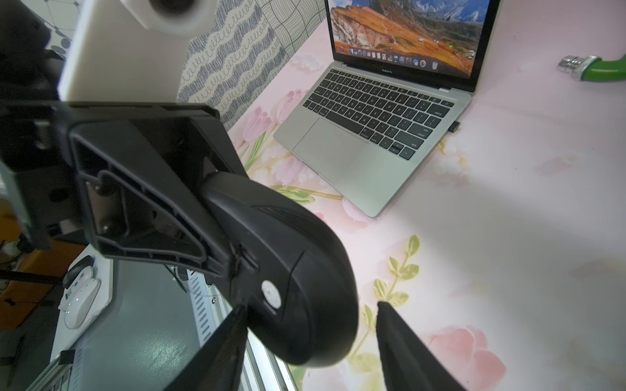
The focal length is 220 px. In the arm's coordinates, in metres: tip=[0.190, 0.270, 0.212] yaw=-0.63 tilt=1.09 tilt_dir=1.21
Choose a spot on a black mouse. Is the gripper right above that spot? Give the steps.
Black mouse: pixel (298, 270)
Spot straight below the gripper: (311, 315)
Offset right in the image ≈ 0.011 m (measured in the arm's xy plane; from this camera angle, the point appears left of the landing spot)
Offset up in the image ≈ 0.010 m
Image right, in the arm's axes = (cos(yaw), sin(yaw)) = (cos(-0.63), sin(-0.63)) = (0.808, -0.589)
Image up, in the arm's axes = (-sin(yaw), cos(yaw)) = (0.589, 0.808)
Move = offset right * image right + offset up * image up = 0.011 * (0.808, -0.589) + 0.010 * (0.589, 0.808) = (0.015, 0.002) m
Goal = tip + move = (0.190, 0.270) + (0.015, 0.002) = (0.205, 0.272) m
Length of the move = sqrt(0.015^2 + 0.002^2) = 0.015 m
Lined up (within 0.02 m)? 0.015 < 0.02, so yes
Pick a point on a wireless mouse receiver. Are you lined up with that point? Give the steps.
Wireless mouse receiver: pixel (453, 127)
Spot straight below the gripper: (311, 315)
Offset right in the image ≈ 0.124 m
Offset up in the image ≈ 0.220 m
Image right, in the arm's axes = (cos(yaw), sin(yaw)) = (cos(-0.63), sin(-0.63)) = (0.808, -0.589)
Image up, in the arm's axes = (-sin(yaw), cos(yaw)) = (0.589, 0.808)
Move = offset right * image right + offset up * image up = 0.124 * (0.808, -0.589) + 0.220 * (0.589, 0.808) = (0.230, 0.105) m
Goal = tip + move = (0.190, 0.270) + (0.230, 0.105) = (0.420, 0.375) m
Length of the move = sqrt(0.230^2 + 0.105^2) = 0.253 m
Lined up (within 0.02 m)? 0.253 >= 0.02, so no
